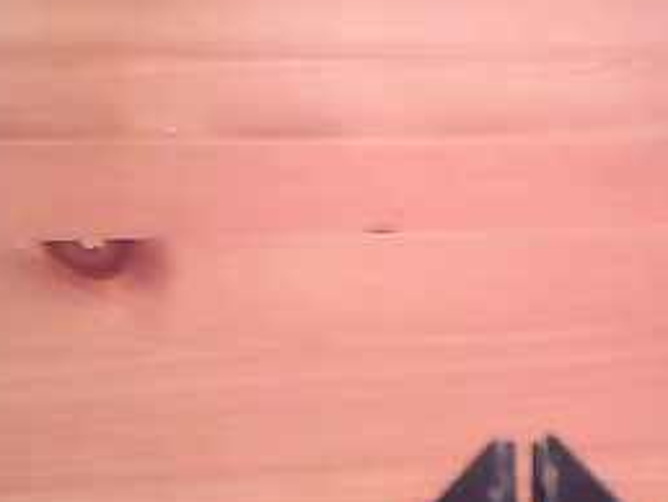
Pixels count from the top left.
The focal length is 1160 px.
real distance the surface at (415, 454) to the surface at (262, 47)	18 centimeters
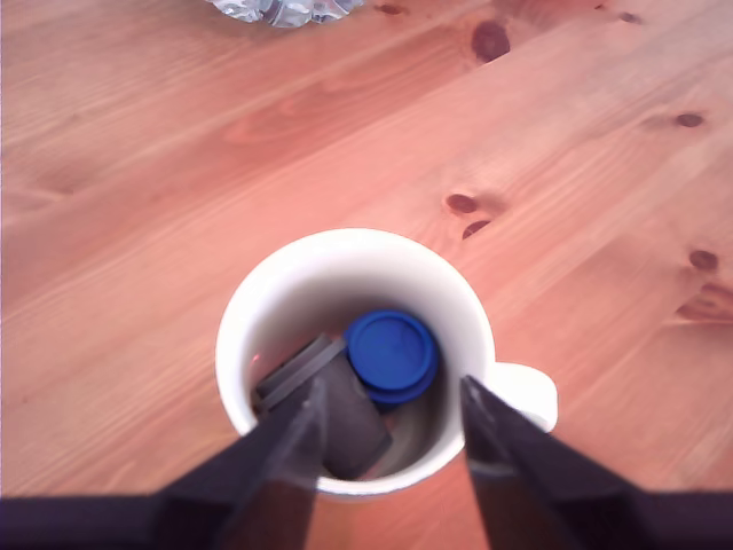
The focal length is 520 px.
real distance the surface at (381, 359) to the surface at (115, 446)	12 centimeters
